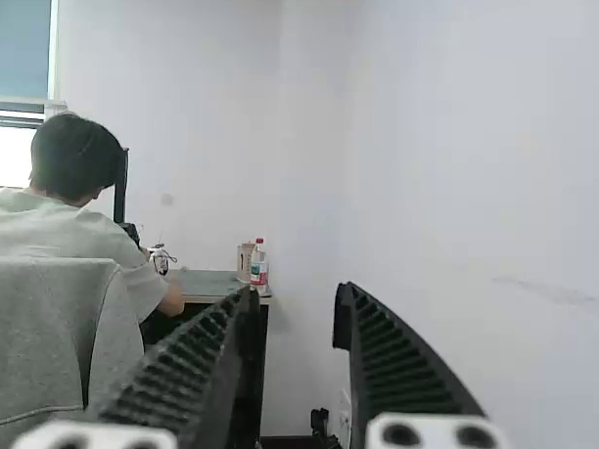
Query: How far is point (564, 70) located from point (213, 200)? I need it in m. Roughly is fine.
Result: 1.7 meters.
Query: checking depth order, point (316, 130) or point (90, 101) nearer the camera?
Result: Point (316, 130).
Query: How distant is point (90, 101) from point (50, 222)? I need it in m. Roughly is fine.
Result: 1.4 meters.
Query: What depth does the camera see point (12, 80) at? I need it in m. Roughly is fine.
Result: 2.1 meters.
